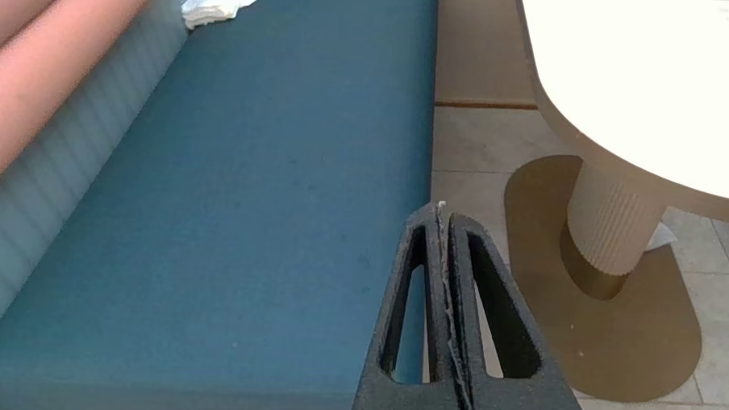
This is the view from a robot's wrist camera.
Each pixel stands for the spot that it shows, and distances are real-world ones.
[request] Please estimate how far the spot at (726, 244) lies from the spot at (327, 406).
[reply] I'd say 1227 millimeters.
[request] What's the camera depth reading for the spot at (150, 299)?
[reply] The depth is 660 millimeters.
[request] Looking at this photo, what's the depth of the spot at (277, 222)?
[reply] Somewhere near 736 millimeters.
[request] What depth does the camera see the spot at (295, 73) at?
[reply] Depth: 1015 millimeters.
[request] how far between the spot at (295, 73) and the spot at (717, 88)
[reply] approx 747 millimeters
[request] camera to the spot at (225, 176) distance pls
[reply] The camera is 818 millimeters from the spot at (225, 176).
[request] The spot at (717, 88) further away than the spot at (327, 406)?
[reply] No.
